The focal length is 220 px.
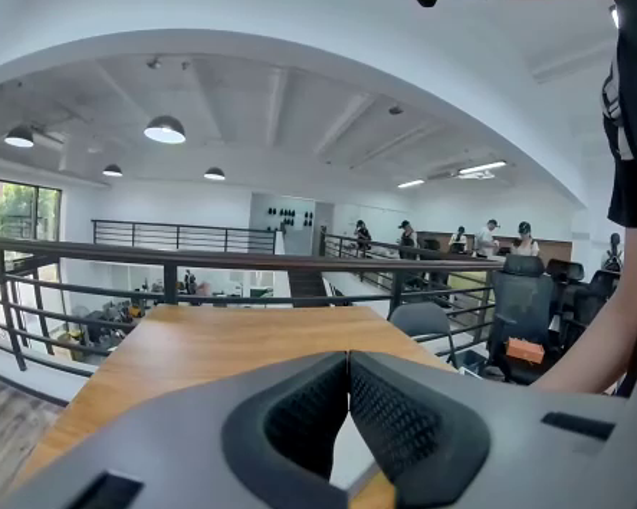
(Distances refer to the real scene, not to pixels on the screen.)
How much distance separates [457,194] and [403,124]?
2652 mm

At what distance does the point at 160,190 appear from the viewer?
4837mm

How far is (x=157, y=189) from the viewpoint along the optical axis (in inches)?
189.30

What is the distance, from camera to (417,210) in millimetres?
5280

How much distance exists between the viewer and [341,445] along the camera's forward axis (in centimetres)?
29.5

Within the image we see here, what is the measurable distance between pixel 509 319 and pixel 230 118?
17.852 ft

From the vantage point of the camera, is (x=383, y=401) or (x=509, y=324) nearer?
(x=383, y=401)

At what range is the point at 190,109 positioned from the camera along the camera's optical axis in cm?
360.9

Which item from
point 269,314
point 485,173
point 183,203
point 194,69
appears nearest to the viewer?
point 269,314

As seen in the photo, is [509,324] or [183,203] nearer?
[509,324]

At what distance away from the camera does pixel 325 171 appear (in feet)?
17.77

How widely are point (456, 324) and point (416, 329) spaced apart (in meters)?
2.20

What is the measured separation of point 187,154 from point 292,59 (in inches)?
188.34

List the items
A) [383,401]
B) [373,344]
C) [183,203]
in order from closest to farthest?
1. [383,401]
2. [373,344]
3. [183,203]

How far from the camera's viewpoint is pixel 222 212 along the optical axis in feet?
17.58

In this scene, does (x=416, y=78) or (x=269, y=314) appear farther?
(x=416, y=78)

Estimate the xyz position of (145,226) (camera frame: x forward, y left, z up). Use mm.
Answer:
(4912, 4446, 671)

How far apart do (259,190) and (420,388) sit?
18.648 feet

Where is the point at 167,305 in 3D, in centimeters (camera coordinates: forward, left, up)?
(91.0, 69.8, -23.6)

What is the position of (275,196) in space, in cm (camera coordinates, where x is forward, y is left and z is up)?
(541.9, 111.4, 147.2)

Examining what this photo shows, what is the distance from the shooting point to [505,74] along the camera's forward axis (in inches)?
56.07

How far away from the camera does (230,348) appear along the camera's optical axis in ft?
2.24

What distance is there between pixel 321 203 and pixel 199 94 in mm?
3638
